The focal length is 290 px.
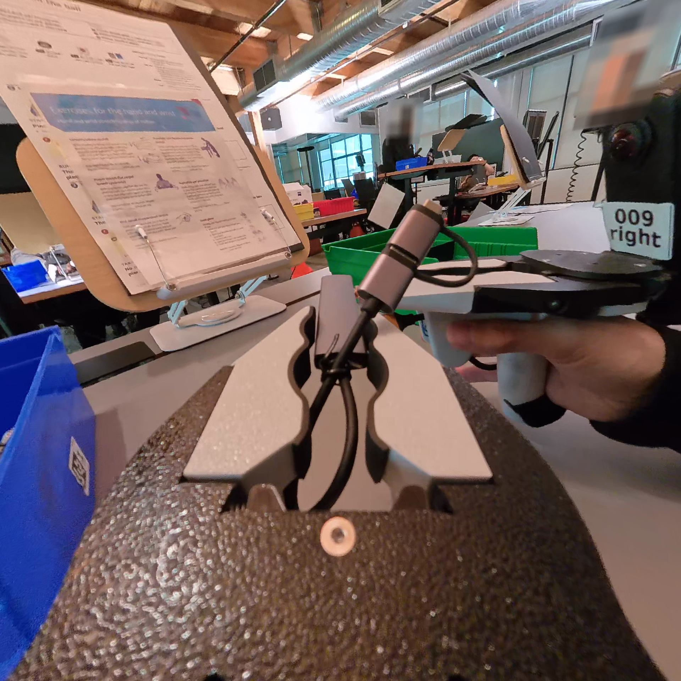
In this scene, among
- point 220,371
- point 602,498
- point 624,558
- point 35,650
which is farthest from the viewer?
point 602,498

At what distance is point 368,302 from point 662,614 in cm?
18.9

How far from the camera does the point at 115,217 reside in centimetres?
36.4

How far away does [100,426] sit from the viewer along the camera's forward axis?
0.301 metres

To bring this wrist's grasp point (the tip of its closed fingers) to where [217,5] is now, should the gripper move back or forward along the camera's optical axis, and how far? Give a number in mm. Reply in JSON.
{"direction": "forward", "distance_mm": 3290}

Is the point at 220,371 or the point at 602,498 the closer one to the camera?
the point at 220,371

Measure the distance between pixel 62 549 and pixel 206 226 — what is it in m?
0.404

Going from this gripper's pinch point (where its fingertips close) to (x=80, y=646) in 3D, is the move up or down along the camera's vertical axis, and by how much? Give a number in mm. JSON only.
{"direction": "down", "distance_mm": 57}

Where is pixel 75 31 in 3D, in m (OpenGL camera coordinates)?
(-0.369, 0.431, -0.399)

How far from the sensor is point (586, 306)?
0.137m

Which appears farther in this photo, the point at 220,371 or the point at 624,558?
the point at 624,558

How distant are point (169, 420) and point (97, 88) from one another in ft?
1.811

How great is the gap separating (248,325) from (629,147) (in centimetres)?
48.3

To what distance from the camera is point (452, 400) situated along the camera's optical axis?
0.272 ft

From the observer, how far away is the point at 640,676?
39 millimetres

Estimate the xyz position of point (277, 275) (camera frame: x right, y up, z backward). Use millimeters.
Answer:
(-900, 935, -4084)

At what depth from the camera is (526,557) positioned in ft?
0.166

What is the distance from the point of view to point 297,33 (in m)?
4.162

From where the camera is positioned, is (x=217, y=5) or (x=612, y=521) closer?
(x=612, y=521)

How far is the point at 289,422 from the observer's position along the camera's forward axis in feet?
0.248

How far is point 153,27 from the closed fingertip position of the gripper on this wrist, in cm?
68.0

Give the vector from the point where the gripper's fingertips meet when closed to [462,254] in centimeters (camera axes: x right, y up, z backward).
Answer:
(22.5, 14.3, -37.3)

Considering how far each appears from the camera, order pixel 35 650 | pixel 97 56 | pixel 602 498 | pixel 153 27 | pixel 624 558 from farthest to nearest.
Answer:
pixel 153 27, pixel 97 56, pixel 602 498, pixel 624 558, pixel 35 650

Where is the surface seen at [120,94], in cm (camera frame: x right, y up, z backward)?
(-30.9, 34.5, -40.0)

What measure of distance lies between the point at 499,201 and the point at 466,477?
17.664 ft

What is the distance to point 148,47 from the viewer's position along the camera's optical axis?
45.6 cm

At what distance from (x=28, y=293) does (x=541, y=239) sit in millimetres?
1881
